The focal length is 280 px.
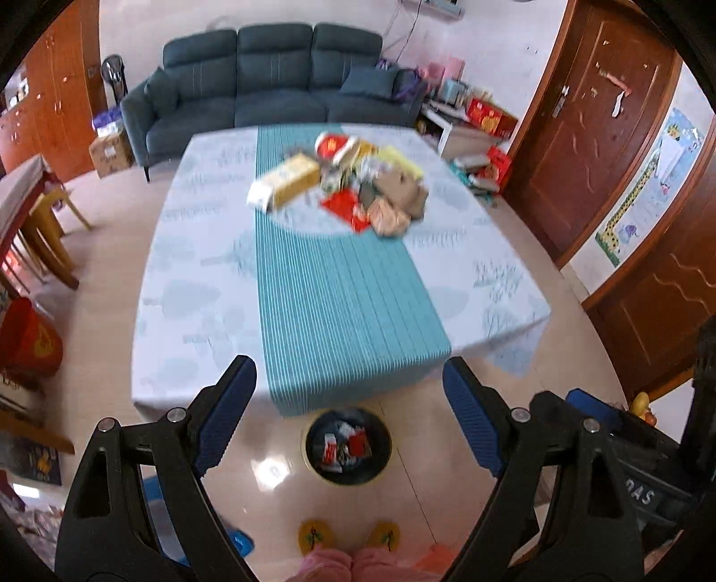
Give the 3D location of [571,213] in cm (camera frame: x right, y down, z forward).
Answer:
(173.9, -53.4, 161.5)

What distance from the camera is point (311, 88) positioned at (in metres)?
1.883

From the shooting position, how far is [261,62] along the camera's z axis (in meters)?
1.600

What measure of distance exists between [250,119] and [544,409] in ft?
6.185

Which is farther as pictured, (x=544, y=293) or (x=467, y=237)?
(x=544, y=293)

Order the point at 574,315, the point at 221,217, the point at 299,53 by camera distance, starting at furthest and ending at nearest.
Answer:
the point at 299,53
the point at 574,315
the point at 221,217

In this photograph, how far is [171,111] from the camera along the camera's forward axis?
1.383 metres

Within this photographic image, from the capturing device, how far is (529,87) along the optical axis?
146.6cm

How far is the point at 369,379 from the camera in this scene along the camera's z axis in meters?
0.326

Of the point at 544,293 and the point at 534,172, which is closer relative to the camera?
the point at 544,293

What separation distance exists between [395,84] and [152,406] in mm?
2347

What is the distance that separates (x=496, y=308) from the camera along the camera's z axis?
0.398 meters

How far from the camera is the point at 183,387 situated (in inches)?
10.25

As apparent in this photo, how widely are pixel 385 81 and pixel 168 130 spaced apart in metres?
1.610

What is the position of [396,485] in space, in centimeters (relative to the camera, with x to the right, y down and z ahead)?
(15.6, 70.5, 74.9)

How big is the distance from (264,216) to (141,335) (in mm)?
271

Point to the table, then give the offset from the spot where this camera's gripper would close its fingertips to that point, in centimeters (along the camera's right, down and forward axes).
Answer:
[202,269], offset (-21.7, -5.2, 22.9)

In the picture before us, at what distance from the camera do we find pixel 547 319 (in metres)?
0.420
